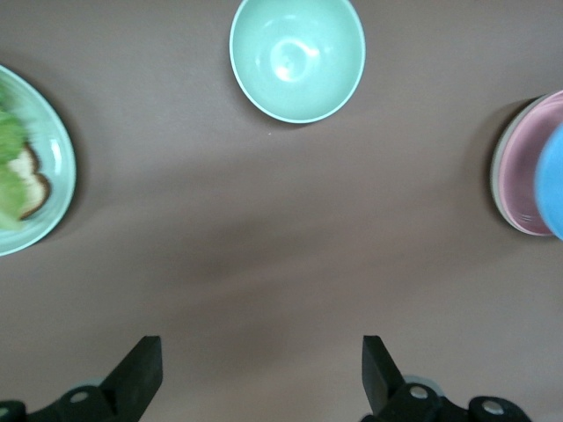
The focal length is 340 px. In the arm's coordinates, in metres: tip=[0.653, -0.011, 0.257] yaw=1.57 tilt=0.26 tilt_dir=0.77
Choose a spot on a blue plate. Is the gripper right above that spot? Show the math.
Blue plate: at (47, 136)
Spot straight below the gripper: (235, 210)
Offset right in the image ≈ -0.185 m
Offset up in the image ≈ 0.092 m
Image right, in the arm's axes = (cos(yaw), sin(yaw)) = (cos(1.57), sin(1.57)) = (0.001, 1.000)
Image up, in the arm's axes = (-sin(yaw), cos(yaw)) = (-1.000, 0.001)
Move = offset right × image right + offset up × image up = -0.185 × (0.001, 1.000) + 0.092 × (-1.000, 0.001) = (-0.092, -0.185) m
Target = tip + move = (0.653, -0.011) + (-0.092, -0.185) = (0.561, -0.196) m
Length of the move = √((-0.092)² + (-0.185)²) = 0.207 m
Lined up (within 0.02 m)? 0.207 ≥ 0.02, so no
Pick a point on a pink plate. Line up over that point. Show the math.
Pink plate: at (524, 136)
Spot straight below the gripper: (235, 210)
Offset right in the image ≈ 0.372 m
Offset up in the image ≈ 0.078 m
Image right, in the arm's axes = (cos(yaw), sin(yaw)) = (cos(1.57), sin(1.57)) = (0.001, 1.000)
Image up, in the arm's axes = (-sin(yaw), cos(yaw)) = (-1.000, 0.001)
Move = offset right × image right + offset up × image up = 0.372 × (0.001, 1.000) + 0.078 × (-1.000, 0.001) = (-0.078, 0.372) m
Target = tip + move = (0.653, -0.011) + (-0.078, 0.372) = (0.575, 0.361) m
Length of the move = √((-0.078)² + 0.372²) = 0.380 m
Already lined up (within 0.02 m)? 0.380 ≥ 0.02, so no
